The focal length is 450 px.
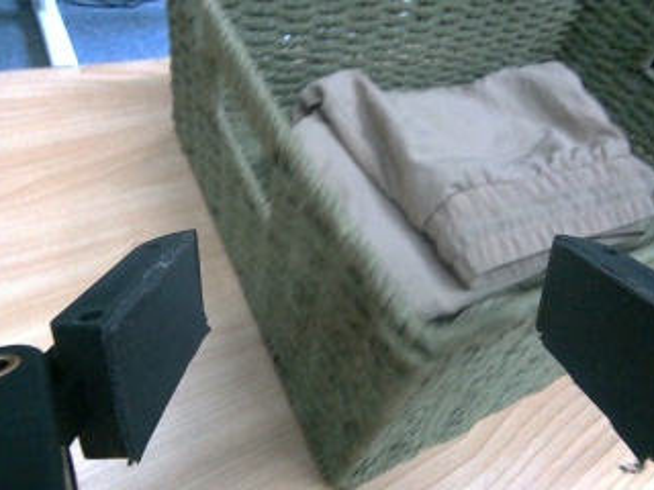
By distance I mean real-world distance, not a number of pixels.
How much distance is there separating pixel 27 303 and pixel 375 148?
0.679ft

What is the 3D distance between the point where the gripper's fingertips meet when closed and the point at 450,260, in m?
0.143

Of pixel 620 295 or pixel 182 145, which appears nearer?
pixel 620 295

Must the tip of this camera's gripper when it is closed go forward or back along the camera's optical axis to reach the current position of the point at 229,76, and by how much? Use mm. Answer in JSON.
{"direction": "forward", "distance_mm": 61}

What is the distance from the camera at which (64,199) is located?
254mm

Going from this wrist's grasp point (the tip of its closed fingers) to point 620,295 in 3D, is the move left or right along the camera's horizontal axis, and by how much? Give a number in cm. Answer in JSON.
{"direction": "right", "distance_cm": 4.0}

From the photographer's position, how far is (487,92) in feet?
1.256

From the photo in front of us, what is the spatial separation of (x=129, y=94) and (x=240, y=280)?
0.189 meters

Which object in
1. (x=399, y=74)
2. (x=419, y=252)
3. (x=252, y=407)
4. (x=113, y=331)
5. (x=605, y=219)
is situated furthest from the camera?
(x=399, y=74)

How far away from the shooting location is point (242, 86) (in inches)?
6.48

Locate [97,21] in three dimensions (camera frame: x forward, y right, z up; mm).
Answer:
(1546, -803, 782)

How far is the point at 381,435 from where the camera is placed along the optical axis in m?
0.140

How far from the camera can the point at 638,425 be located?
0.073 meters

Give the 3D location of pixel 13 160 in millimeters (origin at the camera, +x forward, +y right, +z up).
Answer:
(266, -188, 51)

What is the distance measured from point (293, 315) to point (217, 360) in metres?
0.062

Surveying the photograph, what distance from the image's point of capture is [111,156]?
28.3 centimetres

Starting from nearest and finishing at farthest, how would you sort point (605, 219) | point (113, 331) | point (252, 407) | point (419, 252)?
1. point (113, 331)
2. point (252, 407)
3. point (419, 252)
4. point (605, 219)

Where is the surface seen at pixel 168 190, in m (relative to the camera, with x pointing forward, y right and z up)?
(0.273, -0.097, 0.033)

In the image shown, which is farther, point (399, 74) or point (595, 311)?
point (399, 74)

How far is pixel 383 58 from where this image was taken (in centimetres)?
35.0

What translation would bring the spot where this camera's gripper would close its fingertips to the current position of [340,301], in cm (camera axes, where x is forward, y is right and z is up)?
(1.7, -0.7, -0.9)

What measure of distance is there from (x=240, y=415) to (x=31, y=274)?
0.413 ft

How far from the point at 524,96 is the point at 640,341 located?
35.0 cm

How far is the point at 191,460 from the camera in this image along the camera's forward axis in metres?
0.183

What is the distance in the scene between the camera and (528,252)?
0.246 m

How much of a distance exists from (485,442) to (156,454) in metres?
0.149
